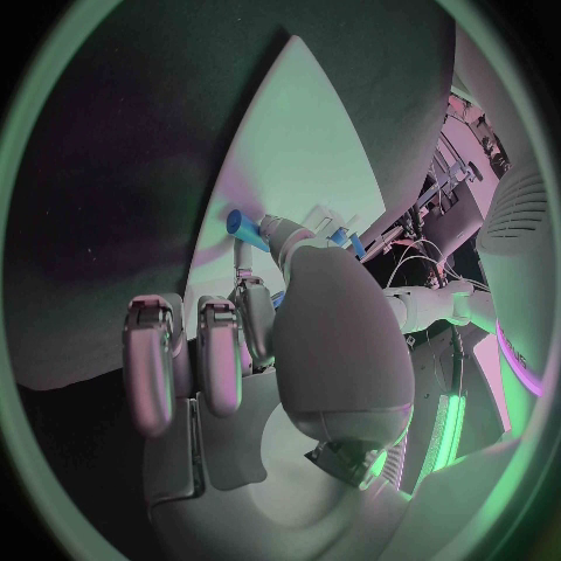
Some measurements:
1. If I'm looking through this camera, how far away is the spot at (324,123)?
79 millimeters.
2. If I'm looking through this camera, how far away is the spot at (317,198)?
144 millimeters.
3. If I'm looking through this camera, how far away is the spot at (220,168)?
80 millimeters.
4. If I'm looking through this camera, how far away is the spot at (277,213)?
133 millimeters.
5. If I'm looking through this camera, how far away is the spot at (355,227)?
263 millimeters.
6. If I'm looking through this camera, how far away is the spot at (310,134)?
83 millimeters.
